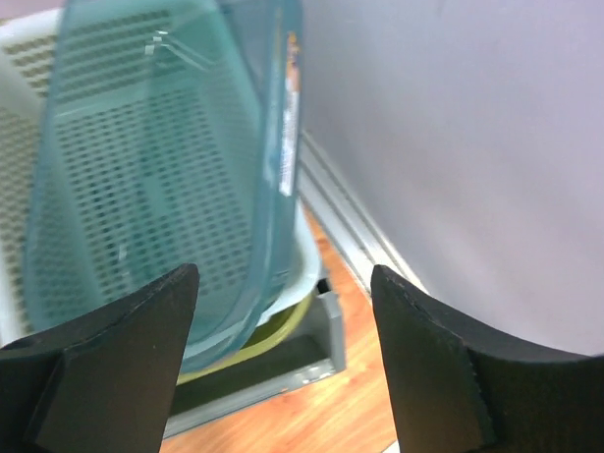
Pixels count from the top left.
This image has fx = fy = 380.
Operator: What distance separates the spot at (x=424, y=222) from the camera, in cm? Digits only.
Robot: 46
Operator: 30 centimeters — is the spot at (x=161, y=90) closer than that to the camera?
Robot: No
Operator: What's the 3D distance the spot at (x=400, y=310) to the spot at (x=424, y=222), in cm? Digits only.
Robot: 37
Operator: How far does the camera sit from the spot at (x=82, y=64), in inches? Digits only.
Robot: 16
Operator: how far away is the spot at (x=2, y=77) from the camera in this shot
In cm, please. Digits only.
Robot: 38
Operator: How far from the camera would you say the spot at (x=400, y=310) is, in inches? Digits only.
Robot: 4
